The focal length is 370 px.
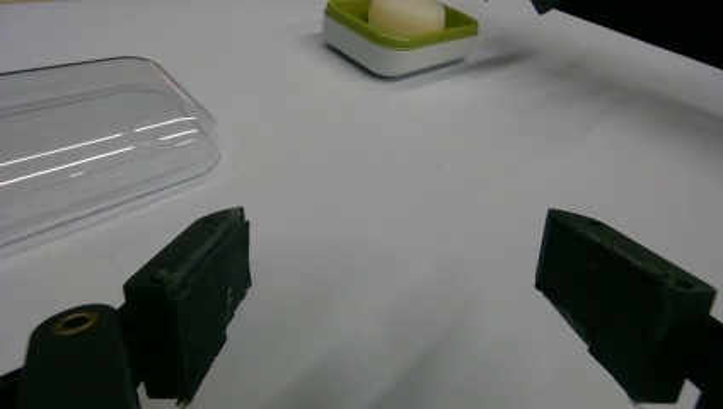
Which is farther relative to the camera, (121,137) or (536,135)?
(536,135)

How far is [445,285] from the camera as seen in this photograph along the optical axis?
17.7 centimetres

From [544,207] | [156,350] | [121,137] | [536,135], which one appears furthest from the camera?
[536,135]

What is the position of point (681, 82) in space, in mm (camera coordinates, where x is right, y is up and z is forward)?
(386, 148, 444)

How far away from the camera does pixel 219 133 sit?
224 millimetres

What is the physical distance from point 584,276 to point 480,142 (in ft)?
0.66

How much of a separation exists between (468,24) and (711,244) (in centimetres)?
24.9

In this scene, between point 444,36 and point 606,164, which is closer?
point 606,164

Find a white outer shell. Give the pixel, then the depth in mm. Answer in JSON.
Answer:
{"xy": [387, 57], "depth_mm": 293}

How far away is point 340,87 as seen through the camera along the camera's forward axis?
0.948ft

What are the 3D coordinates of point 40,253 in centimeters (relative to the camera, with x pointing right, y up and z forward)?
(-13.3, -2.0, 15.2)

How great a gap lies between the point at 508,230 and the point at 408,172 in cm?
6.8

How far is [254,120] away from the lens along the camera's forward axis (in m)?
0.24

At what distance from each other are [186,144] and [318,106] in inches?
3.71

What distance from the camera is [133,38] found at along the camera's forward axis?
287mm

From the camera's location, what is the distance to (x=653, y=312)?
6.6cm

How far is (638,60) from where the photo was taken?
475 millimetres

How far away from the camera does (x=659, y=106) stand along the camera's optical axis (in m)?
0.38
